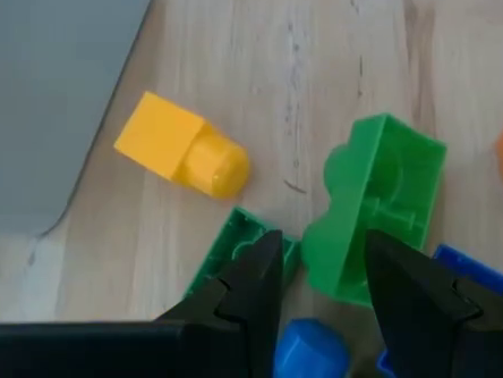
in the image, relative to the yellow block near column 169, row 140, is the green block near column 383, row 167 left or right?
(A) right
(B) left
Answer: A
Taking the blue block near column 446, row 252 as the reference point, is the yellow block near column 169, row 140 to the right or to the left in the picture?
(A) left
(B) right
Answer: A
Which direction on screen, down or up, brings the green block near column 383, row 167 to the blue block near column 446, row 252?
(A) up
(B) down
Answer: B
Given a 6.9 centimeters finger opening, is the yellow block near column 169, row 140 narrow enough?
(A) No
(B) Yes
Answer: B
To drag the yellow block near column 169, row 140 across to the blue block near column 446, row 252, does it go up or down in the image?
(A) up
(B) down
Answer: B
